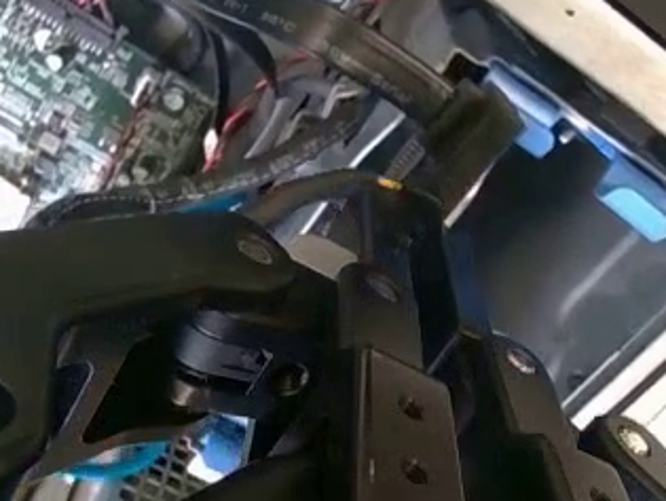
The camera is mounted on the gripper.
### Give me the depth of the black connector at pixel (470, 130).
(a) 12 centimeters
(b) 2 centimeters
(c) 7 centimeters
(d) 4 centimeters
(a)

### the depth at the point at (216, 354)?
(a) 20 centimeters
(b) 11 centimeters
(b)

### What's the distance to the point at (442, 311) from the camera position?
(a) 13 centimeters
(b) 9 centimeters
(a)

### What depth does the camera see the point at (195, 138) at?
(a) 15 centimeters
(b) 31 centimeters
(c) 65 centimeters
(b)

